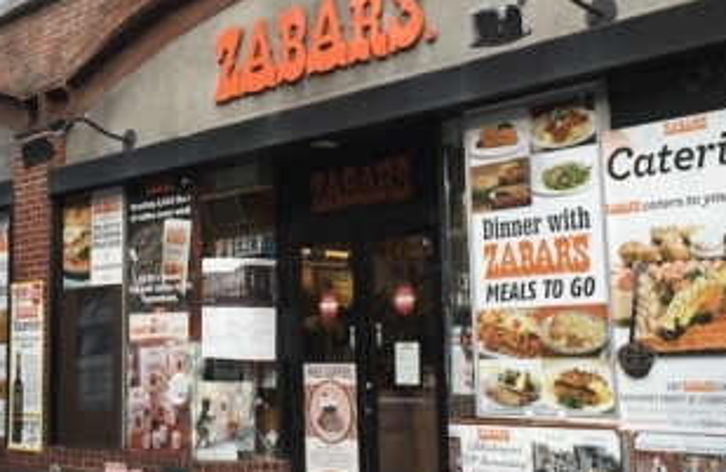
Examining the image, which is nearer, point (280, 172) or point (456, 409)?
point (456, 409)

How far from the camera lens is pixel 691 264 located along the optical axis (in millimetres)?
6721

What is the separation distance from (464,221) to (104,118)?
15.3ft

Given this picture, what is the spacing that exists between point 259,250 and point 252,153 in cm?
97

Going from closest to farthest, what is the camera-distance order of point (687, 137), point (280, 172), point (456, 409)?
point (687, 137) < point (456, 409) < point (280, 172)

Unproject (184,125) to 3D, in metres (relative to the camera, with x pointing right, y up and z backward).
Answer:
(-1.64, 1.02, -10.26)

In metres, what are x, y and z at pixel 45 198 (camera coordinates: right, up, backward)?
(-3.36, 0.39, -11.70)

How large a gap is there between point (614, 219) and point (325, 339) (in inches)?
128

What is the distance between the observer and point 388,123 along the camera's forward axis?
832 centimetres

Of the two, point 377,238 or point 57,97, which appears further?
point 57,97

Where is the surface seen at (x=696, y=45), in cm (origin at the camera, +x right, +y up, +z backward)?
(187, 108, -655)

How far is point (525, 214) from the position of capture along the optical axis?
756 centimetres

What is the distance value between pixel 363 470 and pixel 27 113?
5.82 meters

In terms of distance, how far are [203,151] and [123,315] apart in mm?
2041

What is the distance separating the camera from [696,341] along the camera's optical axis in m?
6.69

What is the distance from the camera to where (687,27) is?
6.59 m

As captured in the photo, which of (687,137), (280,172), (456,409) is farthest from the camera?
(280,172)

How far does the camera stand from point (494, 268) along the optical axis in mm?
7736

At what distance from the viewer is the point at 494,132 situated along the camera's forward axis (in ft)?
25.7

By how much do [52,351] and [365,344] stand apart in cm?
395

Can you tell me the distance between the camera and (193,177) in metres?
10.3

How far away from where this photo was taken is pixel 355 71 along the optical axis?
8681 mm

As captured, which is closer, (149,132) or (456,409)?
(456,409)
